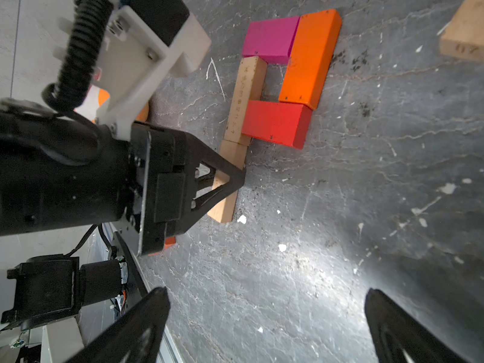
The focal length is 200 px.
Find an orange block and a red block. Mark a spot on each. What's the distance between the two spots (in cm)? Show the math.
Orange block: pixel (319, 25), depth ≈ 14.3 cm
Red block: pixel (275, 122), depth ≈ 16.3 cm
Offset across the image ≈ 6.6 cm
Depth offset = 16.3 - 14.3 = 2.0 cm
Straight-line distance = √(offset across the image² + depth offset²) = √(6.6² + 2.0²) = 6.9 cm
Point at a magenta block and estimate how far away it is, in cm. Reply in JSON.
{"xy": [269, 39], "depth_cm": 17.4}
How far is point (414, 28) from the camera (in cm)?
11.9
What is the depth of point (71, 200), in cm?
10.3
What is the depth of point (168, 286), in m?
0.286
